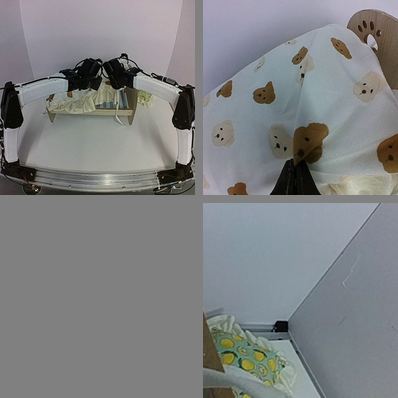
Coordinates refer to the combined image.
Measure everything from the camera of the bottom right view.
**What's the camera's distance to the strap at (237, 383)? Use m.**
Around 0.114 m

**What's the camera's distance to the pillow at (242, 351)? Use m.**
Around 0.453 m

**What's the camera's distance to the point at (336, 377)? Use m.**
Around 0.579 m

